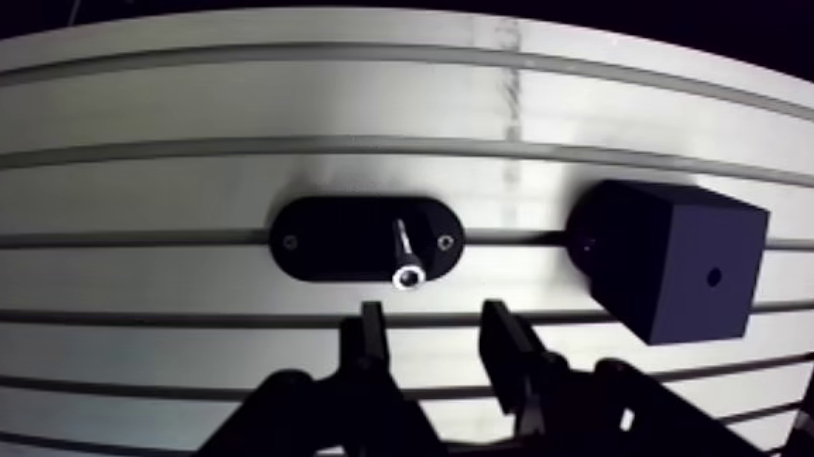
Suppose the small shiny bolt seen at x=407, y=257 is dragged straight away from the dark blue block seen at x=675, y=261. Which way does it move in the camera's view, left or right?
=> left
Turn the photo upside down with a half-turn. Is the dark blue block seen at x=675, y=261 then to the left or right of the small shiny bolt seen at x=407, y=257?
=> left
